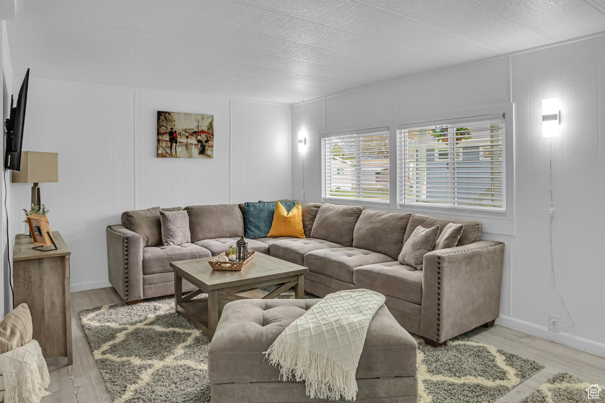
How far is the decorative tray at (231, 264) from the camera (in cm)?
338.1
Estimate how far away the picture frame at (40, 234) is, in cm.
281.6
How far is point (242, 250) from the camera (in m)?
3.52
